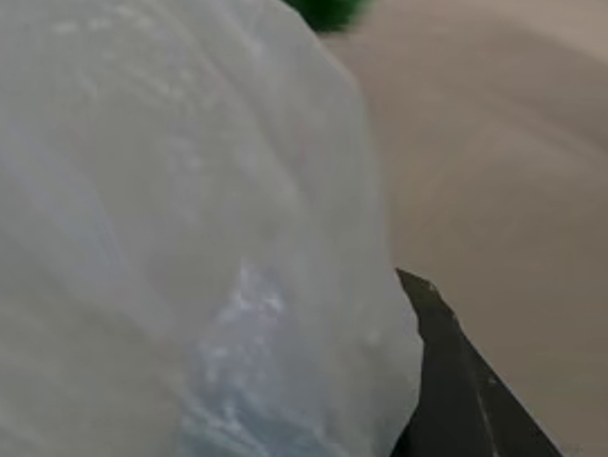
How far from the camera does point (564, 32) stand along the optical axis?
33.4 centimetres

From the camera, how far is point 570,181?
248 millimetres

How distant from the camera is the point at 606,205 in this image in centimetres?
24.2

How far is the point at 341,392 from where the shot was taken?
6.5 centimetres

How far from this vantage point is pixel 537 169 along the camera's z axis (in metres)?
0.250

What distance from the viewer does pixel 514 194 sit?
23.8 cm

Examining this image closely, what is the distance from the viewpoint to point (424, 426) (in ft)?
0.223
